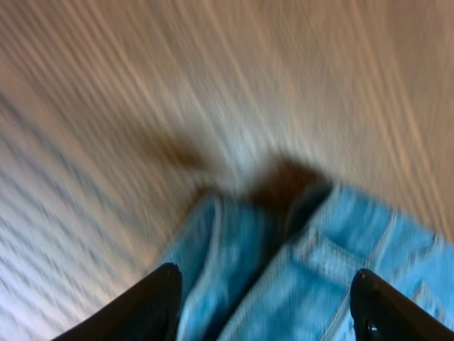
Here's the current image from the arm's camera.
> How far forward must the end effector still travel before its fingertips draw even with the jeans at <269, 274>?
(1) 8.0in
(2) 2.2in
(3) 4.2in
2
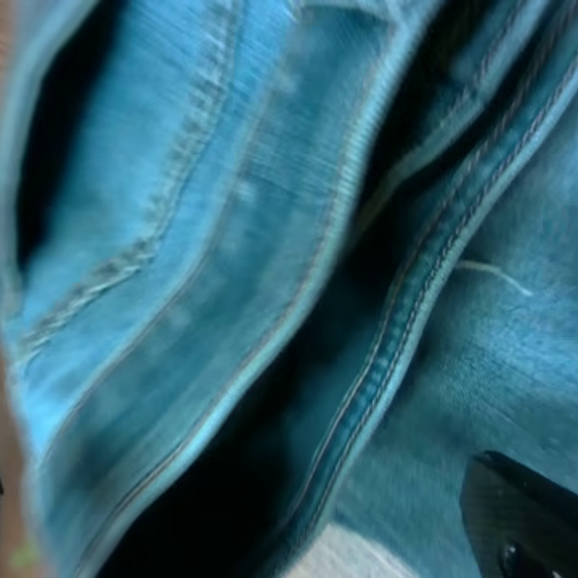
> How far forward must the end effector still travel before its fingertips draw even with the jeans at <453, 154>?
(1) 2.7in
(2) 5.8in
1
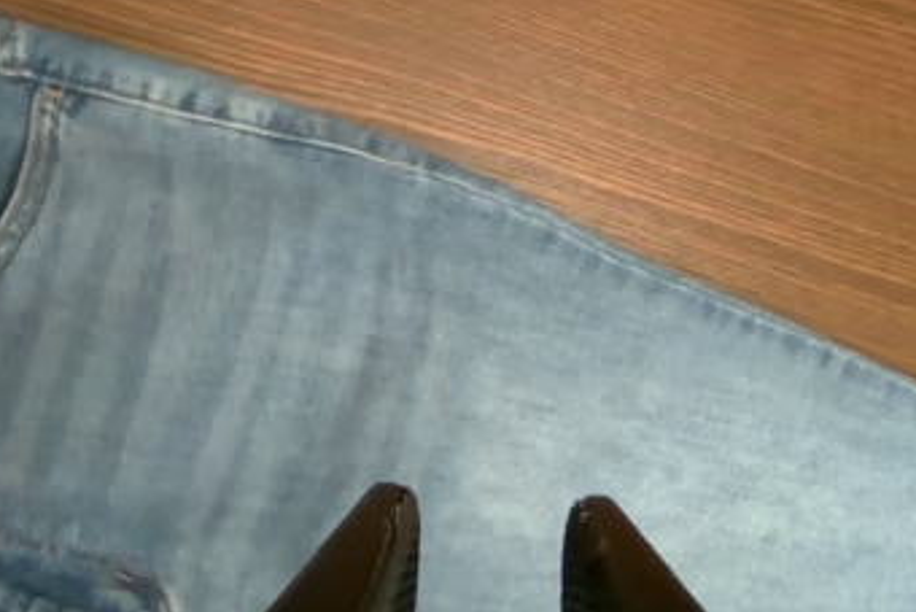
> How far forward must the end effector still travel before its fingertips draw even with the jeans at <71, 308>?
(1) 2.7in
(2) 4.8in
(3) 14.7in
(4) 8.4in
4
